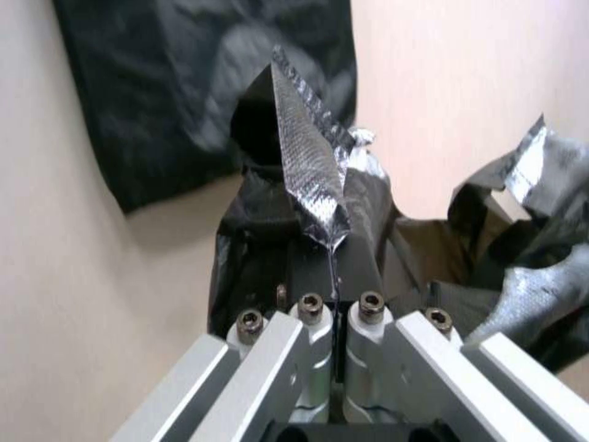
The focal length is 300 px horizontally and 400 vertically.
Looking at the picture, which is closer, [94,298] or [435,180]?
[94,298]

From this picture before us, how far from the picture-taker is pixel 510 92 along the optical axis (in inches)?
25.57

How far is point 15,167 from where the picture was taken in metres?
0.298

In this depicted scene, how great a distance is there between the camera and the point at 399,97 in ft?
1.675

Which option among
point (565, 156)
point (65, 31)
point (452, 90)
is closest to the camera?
point (565, 156)

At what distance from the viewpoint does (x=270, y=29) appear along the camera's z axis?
32.7 cm

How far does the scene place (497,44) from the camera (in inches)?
23.37

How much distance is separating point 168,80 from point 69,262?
20.0 cm

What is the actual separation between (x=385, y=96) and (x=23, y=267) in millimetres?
514

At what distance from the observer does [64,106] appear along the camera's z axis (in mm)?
305

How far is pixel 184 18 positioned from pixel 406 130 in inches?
15.53

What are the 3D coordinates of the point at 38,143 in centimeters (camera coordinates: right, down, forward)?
(-26.1, -6.0, 30.2)

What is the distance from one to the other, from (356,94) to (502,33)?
41.3 centimetres

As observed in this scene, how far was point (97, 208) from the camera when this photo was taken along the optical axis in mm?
340

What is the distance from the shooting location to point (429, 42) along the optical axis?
510 millimetres

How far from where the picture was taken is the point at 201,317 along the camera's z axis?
434 millimetres

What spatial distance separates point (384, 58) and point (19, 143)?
47.4 cm

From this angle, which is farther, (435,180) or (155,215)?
(435,180)

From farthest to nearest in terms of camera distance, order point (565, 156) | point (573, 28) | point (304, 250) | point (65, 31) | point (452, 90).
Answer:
point (573, 28) → point (452, 90) → point (65, 31) → point (565, 156) → point (304, 250)

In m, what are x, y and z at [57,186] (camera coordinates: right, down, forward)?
(-0.254, -0.028, 0.318)

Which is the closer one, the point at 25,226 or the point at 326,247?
the point at 326,247

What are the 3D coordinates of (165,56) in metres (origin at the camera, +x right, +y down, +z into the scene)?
(-0.123, -0.118, 0.284)

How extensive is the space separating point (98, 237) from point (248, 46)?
0.239m
